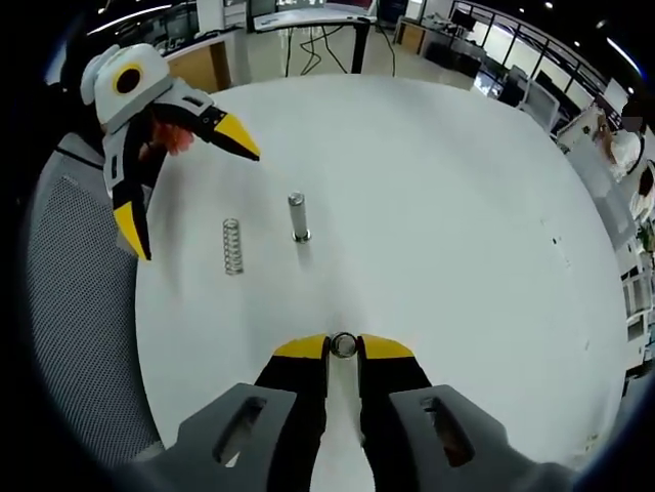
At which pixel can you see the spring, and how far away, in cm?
[345, 345], 12.0 cm

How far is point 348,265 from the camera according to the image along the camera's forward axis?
0.189 meters

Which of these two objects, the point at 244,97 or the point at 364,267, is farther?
the point at 244,97

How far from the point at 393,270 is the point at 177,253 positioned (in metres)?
0.216

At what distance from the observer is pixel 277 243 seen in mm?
194

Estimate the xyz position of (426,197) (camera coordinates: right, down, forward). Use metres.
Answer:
(0.105, -0.052, 0.233)

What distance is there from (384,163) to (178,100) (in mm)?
241

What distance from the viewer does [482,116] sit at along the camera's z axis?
37.9 cm

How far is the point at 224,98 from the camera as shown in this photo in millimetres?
327

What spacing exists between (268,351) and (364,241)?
0.129 metres

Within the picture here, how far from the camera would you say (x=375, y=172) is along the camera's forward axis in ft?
0.799

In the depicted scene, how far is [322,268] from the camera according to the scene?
0.611 ft

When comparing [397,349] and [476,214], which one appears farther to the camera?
[476,214]

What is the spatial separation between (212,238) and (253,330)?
3.94 inches

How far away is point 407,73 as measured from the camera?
234.3 centimetres

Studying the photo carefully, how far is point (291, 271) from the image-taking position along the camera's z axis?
0.183m

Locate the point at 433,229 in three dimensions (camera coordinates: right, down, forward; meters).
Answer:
(0.103, -0.014, 0.214)

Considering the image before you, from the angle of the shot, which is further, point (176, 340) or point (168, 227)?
point (168, 227)
